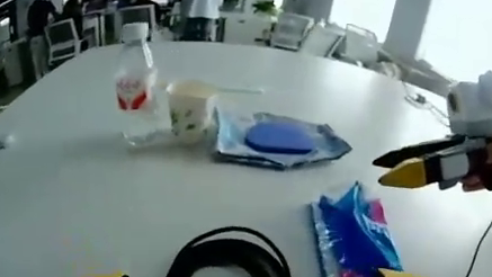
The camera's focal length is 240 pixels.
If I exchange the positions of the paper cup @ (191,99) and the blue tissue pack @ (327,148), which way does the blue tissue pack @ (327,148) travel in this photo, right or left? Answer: Left
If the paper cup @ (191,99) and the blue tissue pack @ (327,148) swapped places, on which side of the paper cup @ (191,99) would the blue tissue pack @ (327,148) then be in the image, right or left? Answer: Left
